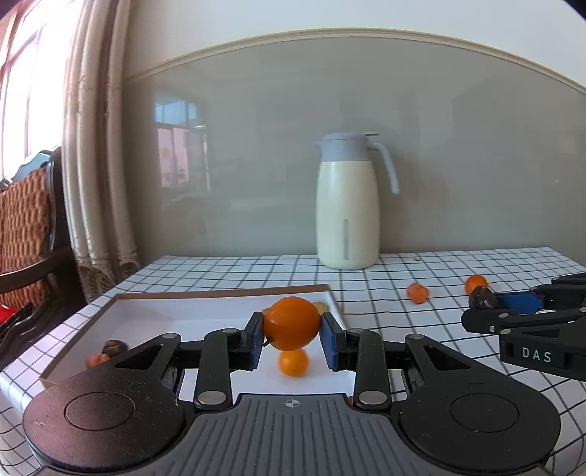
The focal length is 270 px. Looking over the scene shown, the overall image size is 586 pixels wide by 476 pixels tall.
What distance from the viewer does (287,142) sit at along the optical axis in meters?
0.62

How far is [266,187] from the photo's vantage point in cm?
65.8

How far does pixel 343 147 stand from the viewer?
50.1 cm

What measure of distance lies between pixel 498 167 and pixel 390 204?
0.34m

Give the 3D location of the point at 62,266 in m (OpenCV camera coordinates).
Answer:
(-0.700, 0.040, 0.612)

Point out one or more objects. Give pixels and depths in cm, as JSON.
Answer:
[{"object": "smaller orange citrus fruit", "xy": [293, 363], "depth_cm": 26.6}]

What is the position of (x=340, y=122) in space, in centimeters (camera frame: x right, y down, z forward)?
(11.3, -30.9, 59.0)

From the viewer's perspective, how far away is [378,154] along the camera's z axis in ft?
1.93

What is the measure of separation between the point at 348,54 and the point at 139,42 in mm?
660

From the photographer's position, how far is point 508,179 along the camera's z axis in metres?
0.56

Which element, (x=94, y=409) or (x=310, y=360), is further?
(x=310, y=360)

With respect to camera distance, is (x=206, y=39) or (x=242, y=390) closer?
(x=242, y=390)

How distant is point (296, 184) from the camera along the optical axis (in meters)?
0.65

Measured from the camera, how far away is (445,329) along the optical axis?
1.074 ft

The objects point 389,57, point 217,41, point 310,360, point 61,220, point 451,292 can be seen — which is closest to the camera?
point 310,360

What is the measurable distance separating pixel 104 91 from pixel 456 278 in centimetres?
100.0

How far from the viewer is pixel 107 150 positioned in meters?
0.59

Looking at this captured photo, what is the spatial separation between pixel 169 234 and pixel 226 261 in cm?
21.9
